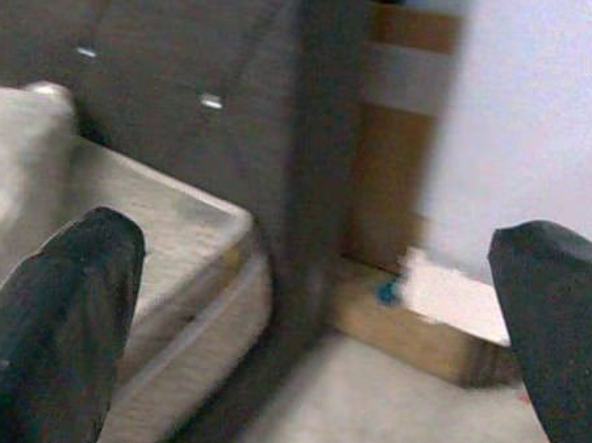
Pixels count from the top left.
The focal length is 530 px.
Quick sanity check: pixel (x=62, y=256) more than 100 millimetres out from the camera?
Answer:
no
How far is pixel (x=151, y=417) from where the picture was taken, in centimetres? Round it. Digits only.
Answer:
66
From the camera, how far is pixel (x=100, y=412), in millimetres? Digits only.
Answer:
80
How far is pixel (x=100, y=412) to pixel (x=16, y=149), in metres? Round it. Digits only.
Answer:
0.64
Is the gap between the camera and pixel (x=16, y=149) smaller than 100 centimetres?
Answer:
yes
